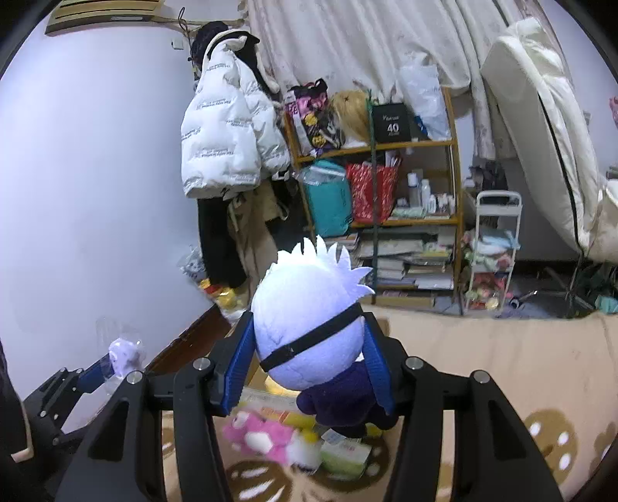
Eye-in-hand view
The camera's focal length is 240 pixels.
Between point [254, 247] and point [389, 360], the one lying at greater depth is point [254, 247].
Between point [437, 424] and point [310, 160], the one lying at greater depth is point [310, 160].
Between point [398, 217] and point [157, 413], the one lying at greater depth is point [398, 217].
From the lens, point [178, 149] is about 104.9 centimeters away.
